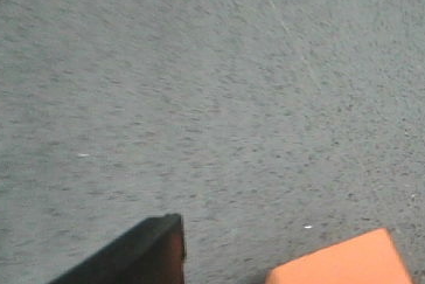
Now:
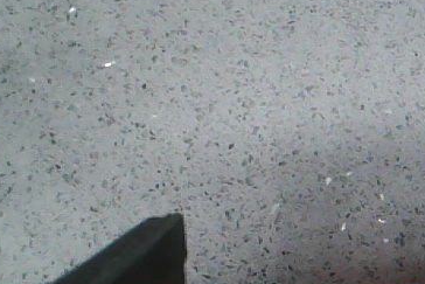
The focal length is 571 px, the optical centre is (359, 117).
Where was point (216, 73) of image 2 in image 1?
[169, 148]
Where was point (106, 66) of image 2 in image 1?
[84, 155]
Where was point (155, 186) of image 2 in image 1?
hidden
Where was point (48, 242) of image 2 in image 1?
out of view
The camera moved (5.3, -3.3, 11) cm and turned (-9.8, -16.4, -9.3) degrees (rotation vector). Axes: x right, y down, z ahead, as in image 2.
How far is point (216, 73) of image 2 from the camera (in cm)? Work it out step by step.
In image 1: (169, 148)
Lens distortion: small
Corrected for the turn = (169, 148) rotated by (9.8, 16.4, 9.3) degrees = (343, 34)
Disparity in x = 343 - 216 = 127 px
Pixels from centre = 343 - 359 = -16 px
Depth = (focal length * move right - pixels from centre * move ahead) / disparity = (571 * 5.3 - (-16) * 11) / 127 = (3026.3 - (-176)) / 127 = 3202.3 / 127 = 25.2 cm
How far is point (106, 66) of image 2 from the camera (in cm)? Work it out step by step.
In image 1: (84, 155)
Lens distortion: small
Corrected for the turn = (84, 155) rotated by (9.8, 16.4, 9.3) degrees = (269, 29)
Disparity in x = 269 - 106 = 163 px
Pixels from centre = 269 - 359 = -90 px
Depth = (focal length * move right - pixels from centre * move ahead) / disparity = (571 * 5.3 - (-90) * 11) / 163 = (3026.3 - (-990)) / 163 = 4016.3 / 163 = 24.6 cm
